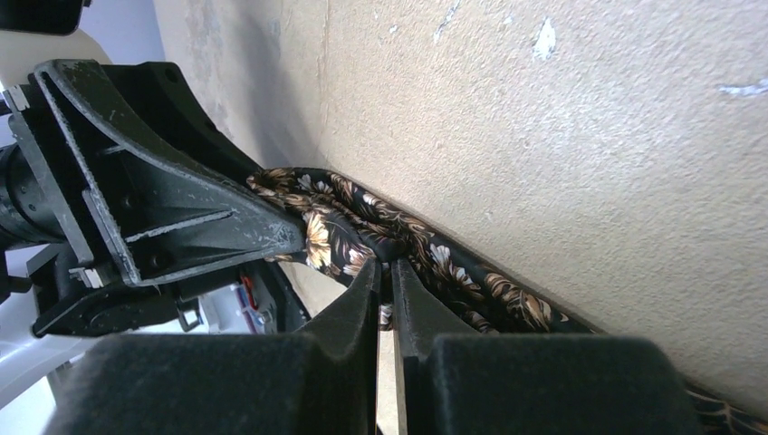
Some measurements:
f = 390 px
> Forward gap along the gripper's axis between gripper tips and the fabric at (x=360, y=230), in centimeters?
0.9
